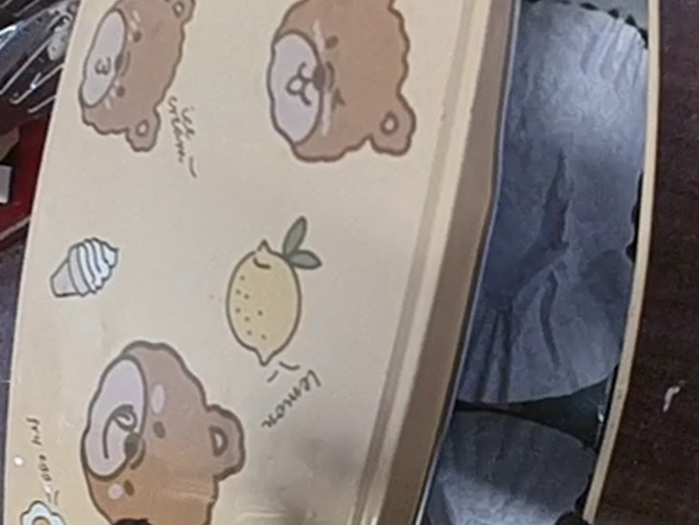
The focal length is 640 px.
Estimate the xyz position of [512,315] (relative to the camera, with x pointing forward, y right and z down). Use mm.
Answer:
(147, 38, 13)

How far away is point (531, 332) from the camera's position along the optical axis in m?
0.145

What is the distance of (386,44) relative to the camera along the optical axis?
109 mm

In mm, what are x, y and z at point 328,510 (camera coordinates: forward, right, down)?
(109, -4, 45)

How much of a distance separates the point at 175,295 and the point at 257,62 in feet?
0.167

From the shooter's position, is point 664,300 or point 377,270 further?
point 664,300

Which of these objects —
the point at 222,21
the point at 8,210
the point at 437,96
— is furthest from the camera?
the point at 8,210

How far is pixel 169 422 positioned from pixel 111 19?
3.92 inches

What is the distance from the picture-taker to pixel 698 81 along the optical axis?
14.3cm

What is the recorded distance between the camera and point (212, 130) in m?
0.127

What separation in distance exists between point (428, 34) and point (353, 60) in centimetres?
1.5

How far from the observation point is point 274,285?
118 millimetres

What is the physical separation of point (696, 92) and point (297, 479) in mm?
132

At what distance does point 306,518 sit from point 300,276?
45 mm

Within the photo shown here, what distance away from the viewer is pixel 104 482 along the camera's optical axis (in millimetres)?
137

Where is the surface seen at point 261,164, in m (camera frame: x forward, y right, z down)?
(0.121, -0.017, -0.019)

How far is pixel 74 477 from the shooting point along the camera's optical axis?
14.3cm

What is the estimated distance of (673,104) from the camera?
14.6cm

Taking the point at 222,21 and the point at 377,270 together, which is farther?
the point at 222,21

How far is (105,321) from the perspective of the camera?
0.139 metres

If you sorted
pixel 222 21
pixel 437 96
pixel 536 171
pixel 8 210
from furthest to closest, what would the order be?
1. pixel 8 210
2. pixel 536 171
3. pixel 222 21
4. pixel 437 96

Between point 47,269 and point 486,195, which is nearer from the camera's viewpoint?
point 486,195

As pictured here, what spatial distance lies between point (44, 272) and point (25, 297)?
0.038ft
